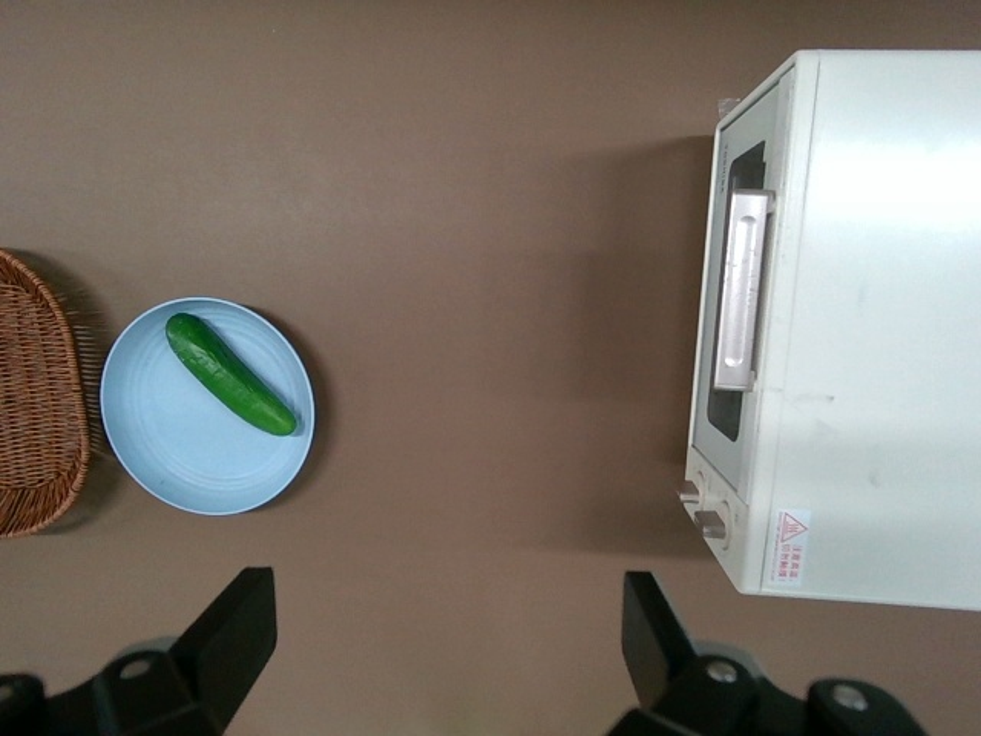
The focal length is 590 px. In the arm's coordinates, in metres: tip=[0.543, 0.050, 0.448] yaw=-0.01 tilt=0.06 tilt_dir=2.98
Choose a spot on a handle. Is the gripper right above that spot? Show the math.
Handle: at (751, 203)
Spot straight below the gripper: (516, 368)
Error right in the picture ≈ 0.163 m
Error up in the picture ≈ 0.129 m
Picture right, in the arm's axes = (cos(yaw), sin(yaw)) = (cos(-0.01), sin(-0.01)) = (1.000, -0.010)
Picture up, in the arm's axes = (-sin(yaw), cos(yaw)) = (0.010, 1.000)
Move = error right * picture right + error up * picture up = 0.163 * (1.000, -0.010) + 0.129 * (0.010, 1.000) = (0.164, 0.127) m
Goal = tip + move = (0.543, 0.050) + (0.164, 0.127) = (0.707, 0.177) m
Distance to move = sqrt(0.164^2 + 0.127^2) = 0.207 m
Lined up (within 0.02 m)? 0.207 >= 0.02, so no
